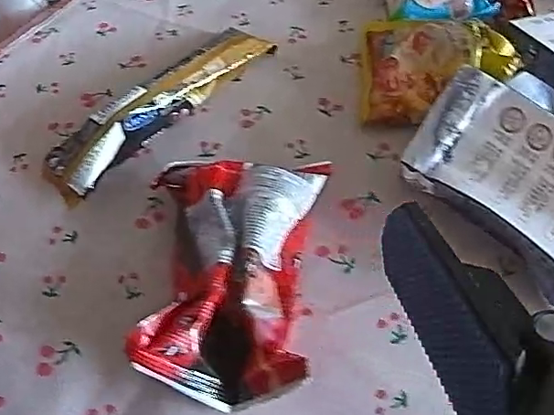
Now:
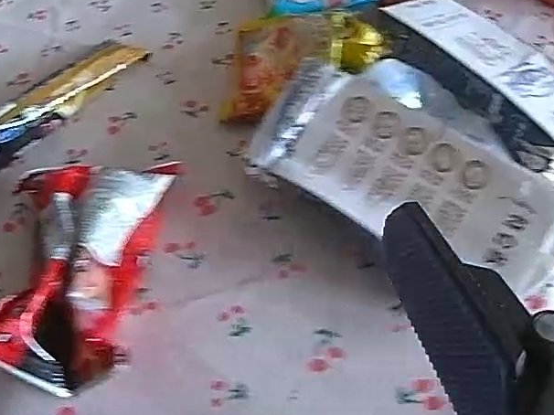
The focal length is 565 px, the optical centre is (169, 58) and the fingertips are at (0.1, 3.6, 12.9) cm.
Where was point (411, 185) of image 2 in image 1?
out of view
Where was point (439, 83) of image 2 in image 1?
out of view
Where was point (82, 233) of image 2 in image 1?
[248, 234]
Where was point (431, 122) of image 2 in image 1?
out of view
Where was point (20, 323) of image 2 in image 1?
[190, 333]
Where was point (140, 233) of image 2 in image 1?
[294, 235]
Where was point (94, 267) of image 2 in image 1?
[261, 271]
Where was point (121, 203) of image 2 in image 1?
[282, 203]
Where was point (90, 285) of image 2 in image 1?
[260, 291]
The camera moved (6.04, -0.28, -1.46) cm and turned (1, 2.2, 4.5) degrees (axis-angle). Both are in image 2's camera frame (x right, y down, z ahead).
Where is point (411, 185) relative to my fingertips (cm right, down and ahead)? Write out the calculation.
In image 1: out of view, so can't triangulate
Depth by eye ≈ 19.9 cm
Right of the camera ≈ 9.3 cm
Down from the camera ≈ 4.8 cm
Offset = (right, down, depth) − fingertips = (9.3, 4.8, 19.9) − (0.1, 3.6, 12.9) = (9.2, 1.2, 7.0) cm
Between the fingers? no
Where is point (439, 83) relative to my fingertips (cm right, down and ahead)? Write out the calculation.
In image 1: out of view, so can't triangulate
Depth by eye ≈ 26.0 cm
Right of the camera ≈ 13.5 cm
Down from the camera ≈ 1.2 cm
Offset = (right, down, depth) − fingertips = (13.5, 1.2, 26.0) − (0.1, 3.6, 12.9) = (13.4, -2.4, 13.1) cm
Between the fingers? no
